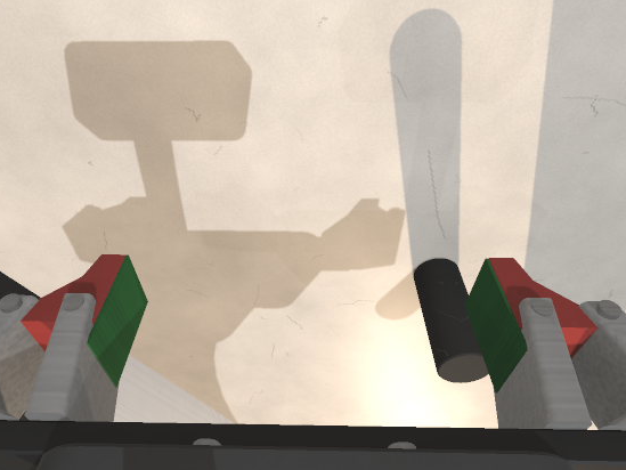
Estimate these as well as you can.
- depth at the cylinder at x=448, y=322: 7.2 inches
- nearest to cam (pixel x=217, y=395|pixel x=302, y=205): pixel x=302, y=205
- pixel x=39, y=108 distance from the cylinder at x=448, y=322: 7.6 inches
- pixel x=567, y=26 camera depth: 5.5 inches
- distance from pixel x=422, y=113 to pixel x=302, y=205: 2.6 inches
- far object pixel x=456, y=290 vs pixel x=39, y=108: pixel x=456, y=290
